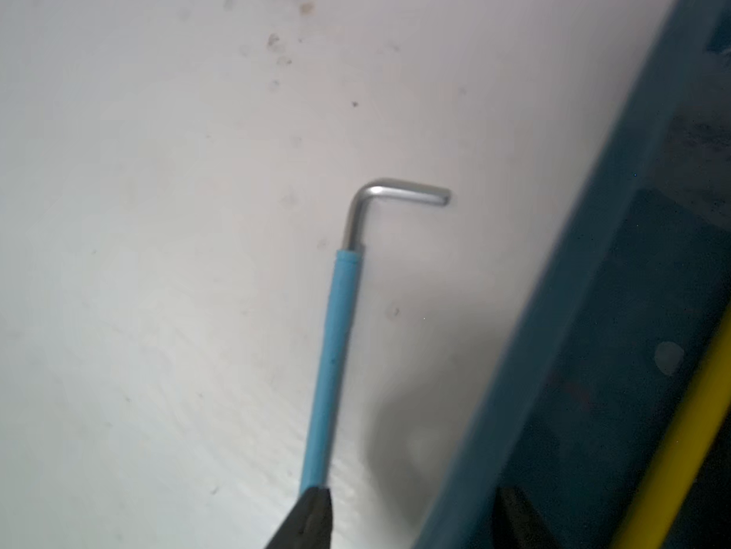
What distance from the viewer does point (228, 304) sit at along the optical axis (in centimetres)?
13.2

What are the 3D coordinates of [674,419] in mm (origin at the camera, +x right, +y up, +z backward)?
(81, -35, -95)

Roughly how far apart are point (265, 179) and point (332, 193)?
2.3 cm

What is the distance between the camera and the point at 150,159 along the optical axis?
0.142 m

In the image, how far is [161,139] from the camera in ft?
0.465

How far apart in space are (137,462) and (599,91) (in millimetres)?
180

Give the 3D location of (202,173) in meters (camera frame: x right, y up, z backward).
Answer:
(-0.053, 0.031, -0.137)

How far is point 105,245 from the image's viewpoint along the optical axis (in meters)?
0.143

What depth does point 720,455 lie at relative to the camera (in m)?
0.094

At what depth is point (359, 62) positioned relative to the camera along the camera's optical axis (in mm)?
129

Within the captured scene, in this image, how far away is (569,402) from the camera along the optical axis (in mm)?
104

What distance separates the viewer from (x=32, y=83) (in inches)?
6.10

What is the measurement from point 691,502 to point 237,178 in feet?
0.516

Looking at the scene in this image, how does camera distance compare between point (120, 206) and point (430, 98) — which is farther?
point (120, 206)

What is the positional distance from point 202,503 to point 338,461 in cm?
4.6

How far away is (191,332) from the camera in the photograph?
0.439ft

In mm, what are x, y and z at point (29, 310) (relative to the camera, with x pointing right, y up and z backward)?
(-114, -12, -147)

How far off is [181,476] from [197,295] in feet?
0.177

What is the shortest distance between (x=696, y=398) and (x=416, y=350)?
7.4cm

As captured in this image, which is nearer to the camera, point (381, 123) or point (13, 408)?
point (381, 123)
